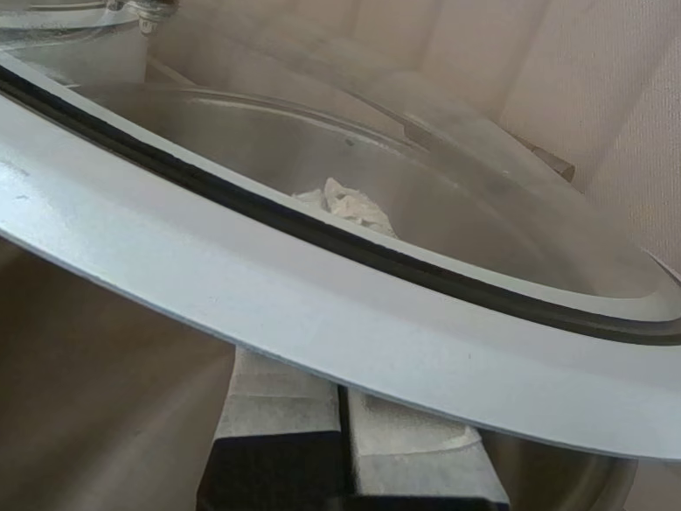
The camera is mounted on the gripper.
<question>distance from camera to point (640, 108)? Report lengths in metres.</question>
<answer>0.344 m.</answer>
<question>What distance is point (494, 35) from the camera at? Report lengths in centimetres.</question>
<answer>38.7 cm.</answer>
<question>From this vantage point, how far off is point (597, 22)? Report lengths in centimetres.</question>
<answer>34.7 cm.</answer>
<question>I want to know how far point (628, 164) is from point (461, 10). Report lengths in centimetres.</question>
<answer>15.2 cm.</answer>
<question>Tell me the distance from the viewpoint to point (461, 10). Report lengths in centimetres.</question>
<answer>39.7 cm.</answer>
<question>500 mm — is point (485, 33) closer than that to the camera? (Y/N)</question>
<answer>Y.</answer>
